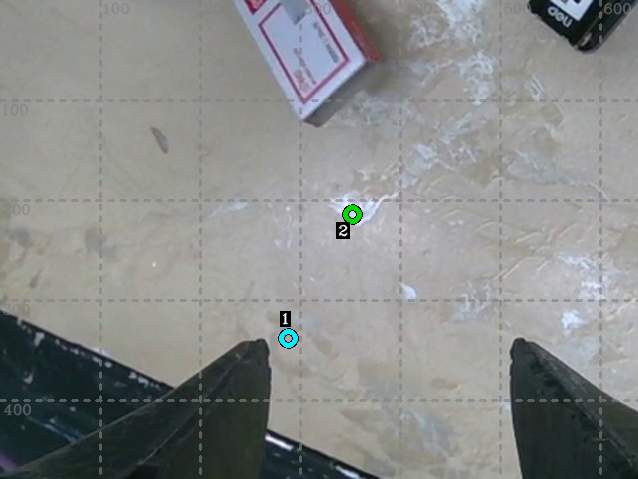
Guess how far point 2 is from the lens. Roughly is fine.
Roughly 33 centimetres.
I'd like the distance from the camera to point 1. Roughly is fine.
37 centimetres from the camera.
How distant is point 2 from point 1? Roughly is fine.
Straight line: 8 centimetres.
